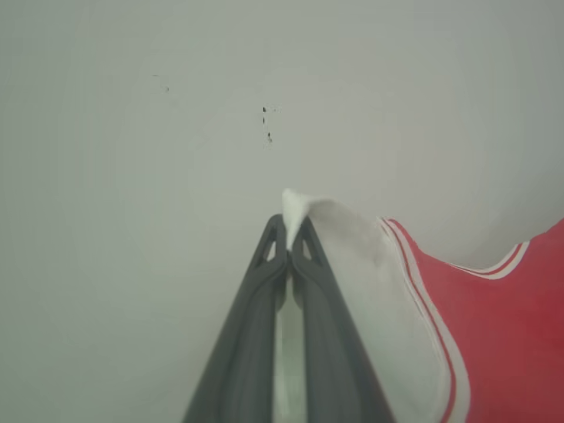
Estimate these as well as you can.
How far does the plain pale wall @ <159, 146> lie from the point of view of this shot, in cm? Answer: 31.5cm
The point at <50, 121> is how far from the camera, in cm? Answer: 27.8cm
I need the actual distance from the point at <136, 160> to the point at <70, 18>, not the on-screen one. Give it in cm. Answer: 14.6cm
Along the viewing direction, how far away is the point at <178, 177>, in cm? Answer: 32.4cm
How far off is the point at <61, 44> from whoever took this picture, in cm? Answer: 27.1cm
